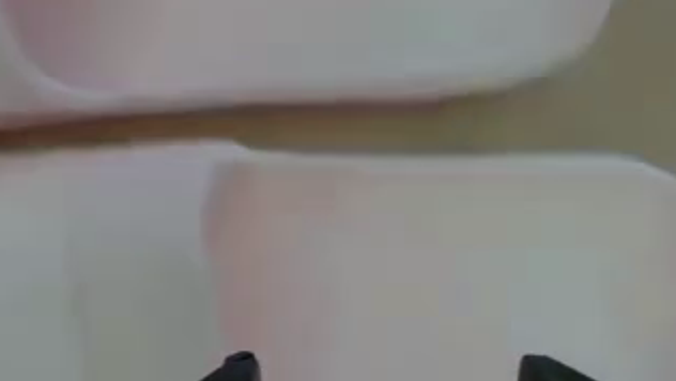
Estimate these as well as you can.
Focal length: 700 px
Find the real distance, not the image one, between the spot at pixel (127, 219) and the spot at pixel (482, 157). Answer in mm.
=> 108
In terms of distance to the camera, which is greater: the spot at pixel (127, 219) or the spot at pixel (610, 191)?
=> spot at pixel (610, 191)
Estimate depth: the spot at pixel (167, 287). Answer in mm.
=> 140
